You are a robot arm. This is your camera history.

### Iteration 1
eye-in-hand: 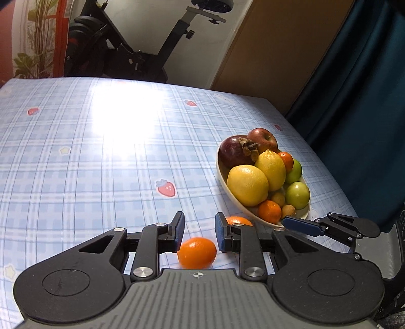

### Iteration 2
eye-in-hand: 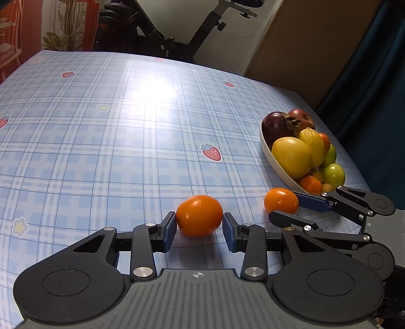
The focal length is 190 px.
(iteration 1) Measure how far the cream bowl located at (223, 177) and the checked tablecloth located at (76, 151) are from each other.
0.219 m
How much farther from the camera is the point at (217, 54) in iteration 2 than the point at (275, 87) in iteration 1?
0.511 m
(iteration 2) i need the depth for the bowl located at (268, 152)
0.236 m
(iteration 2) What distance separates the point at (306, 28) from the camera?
0.411 m
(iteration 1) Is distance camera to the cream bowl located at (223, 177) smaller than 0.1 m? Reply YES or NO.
NO
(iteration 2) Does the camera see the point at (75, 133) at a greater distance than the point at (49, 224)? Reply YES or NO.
YES
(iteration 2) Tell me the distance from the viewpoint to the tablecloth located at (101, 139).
0.190 m
